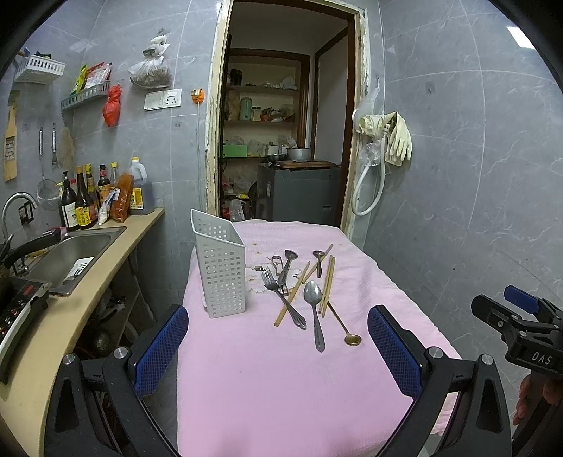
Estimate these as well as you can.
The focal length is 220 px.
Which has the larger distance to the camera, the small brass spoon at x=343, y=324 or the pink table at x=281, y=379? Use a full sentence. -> Between the small brass spoon at x=343, y=324 and the pink table at x=281, y=379, the greater distance from the camera belongs to the small brass spoon.
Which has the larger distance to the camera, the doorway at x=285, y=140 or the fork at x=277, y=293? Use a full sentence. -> Between the doorway at x=285, y=140 and the fork at x=277, y=293, the greater distance from the camera belongs to the doorway.
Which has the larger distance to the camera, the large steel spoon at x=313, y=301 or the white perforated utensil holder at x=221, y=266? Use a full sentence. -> Between the large steel spoon at x=313, y=301 and the white perforated utensil holder at x=221, y=266, the greater distance from the camera belongs to the large steel spoon.
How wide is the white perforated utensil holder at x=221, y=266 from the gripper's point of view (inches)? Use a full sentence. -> Side to side, the width of the white perforated utensil holder at x=221, y=266 is about 2.8 inches.
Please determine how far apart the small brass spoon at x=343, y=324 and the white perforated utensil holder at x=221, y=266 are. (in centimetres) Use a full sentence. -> The 3D distance between the small brass spoon at x=343, y=324 and the white perforated utensil holder at x=221, y=266 comes to 23.4 centimetres.
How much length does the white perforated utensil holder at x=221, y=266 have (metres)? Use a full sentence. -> The real-world length of the white perforated utensil holder at x=221, y=266 comes to approximately 0.185 metres.
